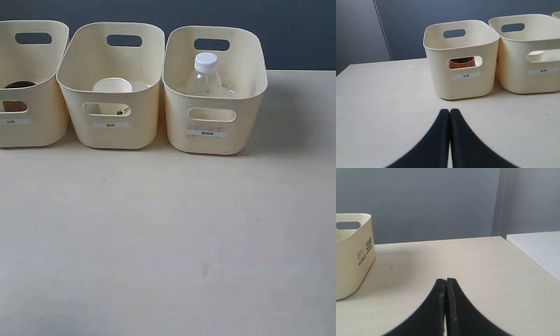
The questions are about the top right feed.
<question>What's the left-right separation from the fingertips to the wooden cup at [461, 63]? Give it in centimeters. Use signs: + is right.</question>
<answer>4.0</answer>
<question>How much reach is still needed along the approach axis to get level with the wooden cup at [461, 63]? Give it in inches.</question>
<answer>15.3</answer>
